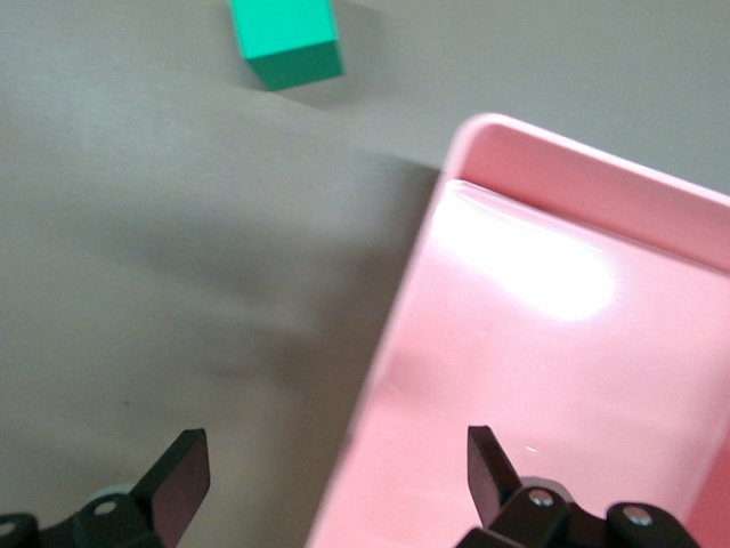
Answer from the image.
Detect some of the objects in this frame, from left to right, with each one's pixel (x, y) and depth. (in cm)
1. green block: [289, 43], 22.2 cm
2. pink plastic tray: [568, 299], 27.5 cm

